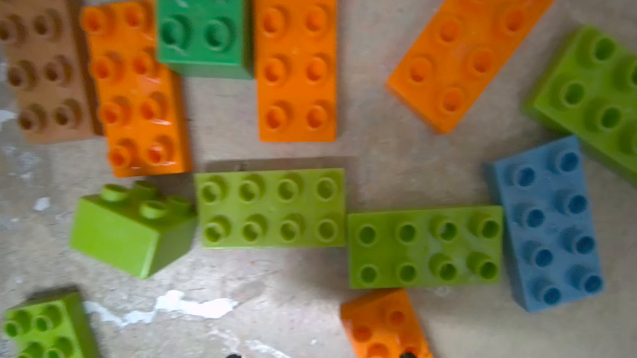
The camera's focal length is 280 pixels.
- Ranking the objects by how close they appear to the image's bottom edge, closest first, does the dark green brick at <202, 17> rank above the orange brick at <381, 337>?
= no
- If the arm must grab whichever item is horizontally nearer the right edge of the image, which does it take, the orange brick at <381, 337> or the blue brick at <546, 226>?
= the blue brick
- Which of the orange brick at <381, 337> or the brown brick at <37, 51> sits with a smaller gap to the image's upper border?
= the brown brick
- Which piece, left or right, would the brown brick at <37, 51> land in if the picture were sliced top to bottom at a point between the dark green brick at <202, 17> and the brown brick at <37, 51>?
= left
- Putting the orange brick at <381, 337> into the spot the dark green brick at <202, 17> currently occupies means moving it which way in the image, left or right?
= left
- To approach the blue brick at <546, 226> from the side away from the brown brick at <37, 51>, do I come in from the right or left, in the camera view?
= right
